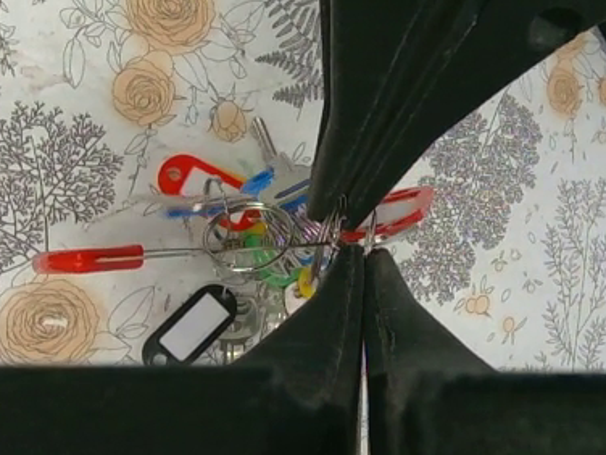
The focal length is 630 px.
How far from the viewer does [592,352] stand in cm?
39.2

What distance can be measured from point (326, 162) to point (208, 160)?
0.166 m

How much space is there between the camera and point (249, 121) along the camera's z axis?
0.983ft

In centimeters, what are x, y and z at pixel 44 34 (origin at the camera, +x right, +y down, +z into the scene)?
(-10.6, -8.0, 26.5)

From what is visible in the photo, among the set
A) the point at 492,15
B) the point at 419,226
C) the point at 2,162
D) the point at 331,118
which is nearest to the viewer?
the point at 492,15

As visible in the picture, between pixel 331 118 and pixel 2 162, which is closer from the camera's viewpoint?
pixel 331 118

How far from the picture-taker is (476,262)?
0.354 m

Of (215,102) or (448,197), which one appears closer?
(215,102)

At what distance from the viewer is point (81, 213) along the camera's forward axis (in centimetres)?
27.6

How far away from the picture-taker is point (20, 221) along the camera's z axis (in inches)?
10.53

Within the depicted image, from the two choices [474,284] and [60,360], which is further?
[474,284]

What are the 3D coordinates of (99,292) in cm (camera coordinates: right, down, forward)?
(-8.6, 2.7, 28.1)

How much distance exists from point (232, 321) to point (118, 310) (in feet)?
0.167

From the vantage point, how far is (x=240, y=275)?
300 millimetres

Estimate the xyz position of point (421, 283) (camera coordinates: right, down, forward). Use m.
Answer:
(0.065, 0.030, 0.341)

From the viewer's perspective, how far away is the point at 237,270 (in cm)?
29.1

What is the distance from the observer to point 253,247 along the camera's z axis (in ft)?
0.943

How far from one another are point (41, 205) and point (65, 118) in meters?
0.037

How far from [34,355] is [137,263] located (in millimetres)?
54

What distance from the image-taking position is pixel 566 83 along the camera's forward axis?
0.372 m

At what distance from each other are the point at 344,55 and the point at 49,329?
215 millimetres

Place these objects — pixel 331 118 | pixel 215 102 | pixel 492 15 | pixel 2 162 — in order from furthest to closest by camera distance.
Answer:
pixel 215 102 → pixel 2 162 → pixel 331 118 → pixel 492 15

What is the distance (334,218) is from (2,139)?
170mm
